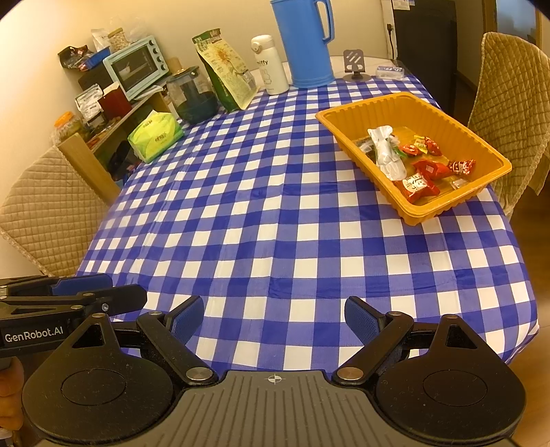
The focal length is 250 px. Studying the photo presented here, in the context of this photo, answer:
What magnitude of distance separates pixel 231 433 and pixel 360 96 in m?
0.695

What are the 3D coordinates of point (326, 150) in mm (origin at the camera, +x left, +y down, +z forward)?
(-95, -160, 446)

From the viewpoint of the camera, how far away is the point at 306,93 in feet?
2.057

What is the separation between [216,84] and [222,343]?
64.4 cm

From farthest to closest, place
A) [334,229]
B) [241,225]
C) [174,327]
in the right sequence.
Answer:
1. [241,225]
2. [334,229]
3. [174,327]

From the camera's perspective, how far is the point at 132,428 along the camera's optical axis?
0.113ft

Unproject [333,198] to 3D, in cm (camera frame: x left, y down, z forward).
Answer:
(-8.7, -5.9, 37.2)

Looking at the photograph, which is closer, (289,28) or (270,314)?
(270,314)

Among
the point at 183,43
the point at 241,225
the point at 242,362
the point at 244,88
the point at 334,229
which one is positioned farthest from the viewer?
the point at 183,43

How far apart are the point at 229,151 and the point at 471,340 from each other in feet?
1.786

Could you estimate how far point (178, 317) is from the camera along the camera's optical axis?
0.314ft

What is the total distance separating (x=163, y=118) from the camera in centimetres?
60.3

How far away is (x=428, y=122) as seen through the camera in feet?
1.238

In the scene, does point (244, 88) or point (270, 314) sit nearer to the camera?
point (270, 314)

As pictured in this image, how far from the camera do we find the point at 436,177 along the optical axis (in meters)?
0.321

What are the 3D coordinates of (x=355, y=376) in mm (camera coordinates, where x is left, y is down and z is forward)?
(-20, 34, 55)

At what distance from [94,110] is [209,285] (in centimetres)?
126.0

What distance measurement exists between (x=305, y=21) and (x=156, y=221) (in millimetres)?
625

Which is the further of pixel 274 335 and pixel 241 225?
pixel 241 225

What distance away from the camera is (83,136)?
913 mm

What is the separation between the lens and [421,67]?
802 mm

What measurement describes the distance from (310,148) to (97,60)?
1254mm

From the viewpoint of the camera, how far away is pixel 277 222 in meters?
0.368
